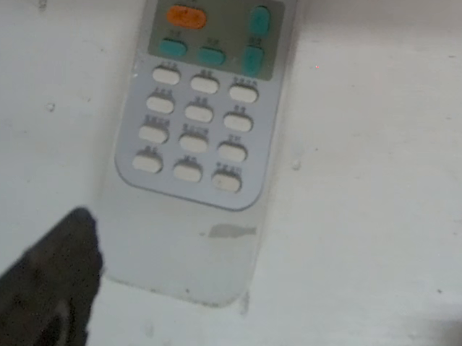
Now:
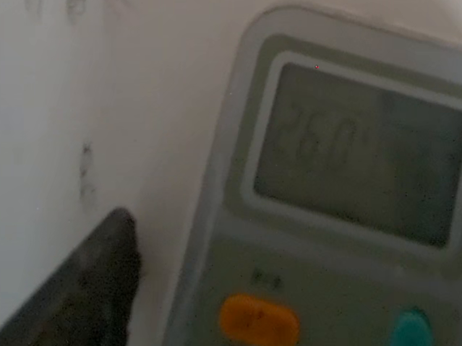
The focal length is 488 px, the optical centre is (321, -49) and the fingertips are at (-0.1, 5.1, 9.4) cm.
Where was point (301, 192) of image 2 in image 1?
out of view
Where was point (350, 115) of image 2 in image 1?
out of view
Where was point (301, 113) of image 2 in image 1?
out of view
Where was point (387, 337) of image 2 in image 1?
[249, 19]
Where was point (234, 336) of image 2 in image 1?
[174, 23]
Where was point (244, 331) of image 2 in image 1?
[178, 20]
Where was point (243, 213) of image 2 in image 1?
out of view
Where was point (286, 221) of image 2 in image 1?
out of view
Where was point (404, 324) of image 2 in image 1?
[257, 12]
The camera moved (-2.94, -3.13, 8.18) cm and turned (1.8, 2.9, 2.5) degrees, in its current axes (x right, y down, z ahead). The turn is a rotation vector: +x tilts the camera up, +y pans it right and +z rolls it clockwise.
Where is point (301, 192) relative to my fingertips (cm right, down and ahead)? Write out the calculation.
Same point in image 1: out of view, so can't triangulate
Estimated depth ≈ 8.5 cm
Right of the camera ≈ -0.4 cm
Down from the camera ≈ 3.9 cm
Offset = (right, down, depth) - fingertips = (-0.4, 3.9, 8.5) - (-0.1, 5.1, 9.4) = (-0.3, -1.2, -0.9) cm
Between the fingers? maybe
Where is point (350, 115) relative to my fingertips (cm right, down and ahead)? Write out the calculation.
Same point in image 1: out of view, so can't triangulate
Estimated depth ≈ 8.7 cm
Right of the camera ≈ 0.5 cm
Down from the camera ≈ 2.7 cm
Offset = (right, down, depth) - fingertips = (0.5, 2.7, 8.7) - (-0.1, 5.1, 9.4) = (0.6, -2.4, -0.7) cm
Between the fingers? no
